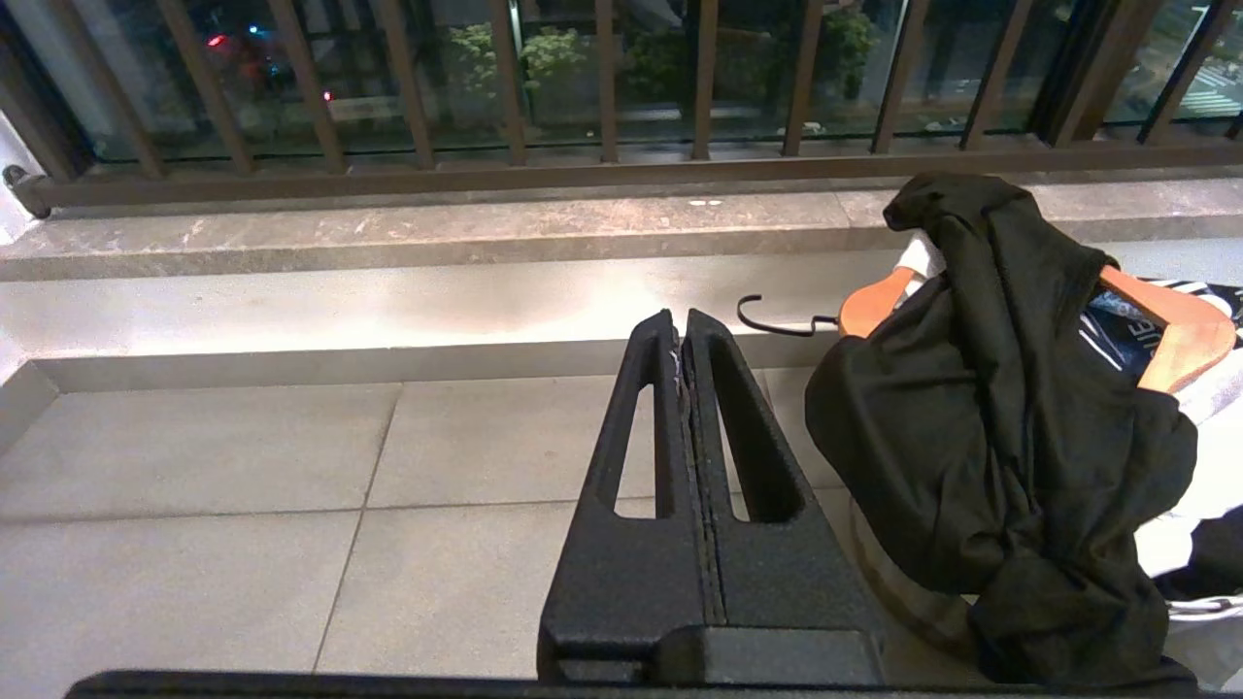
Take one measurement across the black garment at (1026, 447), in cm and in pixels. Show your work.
Physical size ~ 32.5 cm
Edges: (922, 286), (1160, 654)
Size in pixels = sqrt((1160 - 922)**2 + (654 - 286)**2) = 438 px
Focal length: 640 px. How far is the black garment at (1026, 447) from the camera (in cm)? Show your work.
Depth = focal length * physical size / size in pixels = 640 * 32.5 / 438 = 47.5 cm
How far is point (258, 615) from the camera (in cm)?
75.3
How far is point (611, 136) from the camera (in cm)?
84.9
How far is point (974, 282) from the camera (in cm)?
59.0
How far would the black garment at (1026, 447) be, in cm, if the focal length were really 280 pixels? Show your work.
Depth = focal length * physical size / size in pixels = 280 * 32.5 / 438 = 20.8 cm
